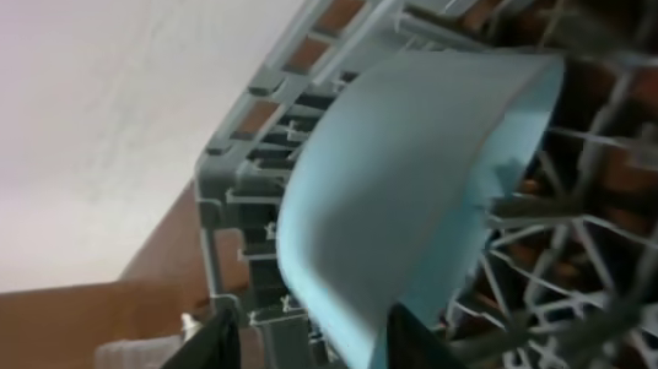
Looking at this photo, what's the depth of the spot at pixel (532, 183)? 22.4 cm.
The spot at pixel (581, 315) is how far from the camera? 19.9 cm.
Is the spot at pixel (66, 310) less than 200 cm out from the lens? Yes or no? Yes.
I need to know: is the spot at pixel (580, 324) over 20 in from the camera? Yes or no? No.
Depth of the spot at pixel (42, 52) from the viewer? 35.1 cm.
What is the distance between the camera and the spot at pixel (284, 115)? 33.6 cm.
